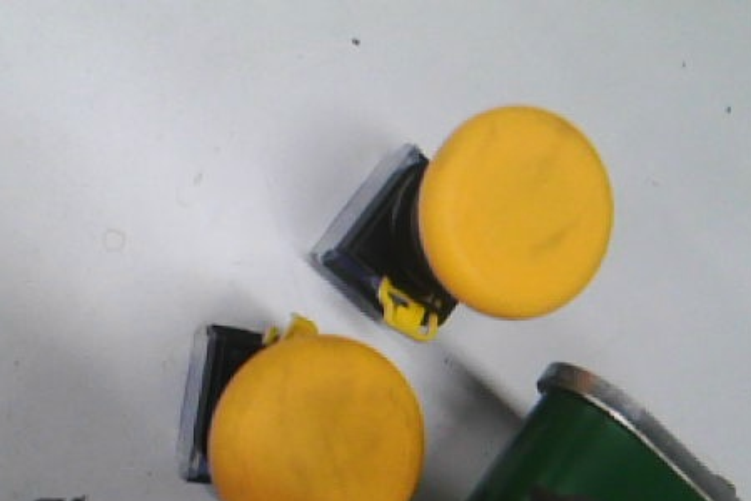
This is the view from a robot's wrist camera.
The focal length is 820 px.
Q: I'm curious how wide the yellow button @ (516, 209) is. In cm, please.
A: approximately 3.7 centimetres
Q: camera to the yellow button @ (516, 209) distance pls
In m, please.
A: approximately 0.149 metres
